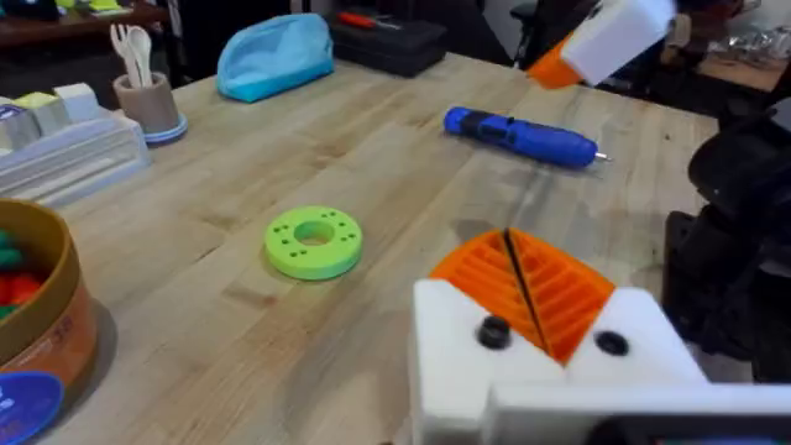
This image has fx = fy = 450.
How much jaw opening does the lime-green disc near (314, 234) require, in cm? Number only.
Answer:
8.5
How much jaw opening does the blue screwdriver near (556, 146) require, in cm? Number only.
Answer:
3.9
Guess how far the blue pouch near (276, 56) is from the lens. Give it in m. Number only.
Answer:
0.688
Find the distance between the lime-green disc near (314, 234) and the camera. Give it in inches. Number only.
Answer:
17.1
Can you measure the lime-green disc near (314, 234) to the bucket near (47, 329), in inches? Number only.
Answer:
8.9
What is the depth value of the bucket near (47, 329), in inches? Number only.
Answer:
9.5
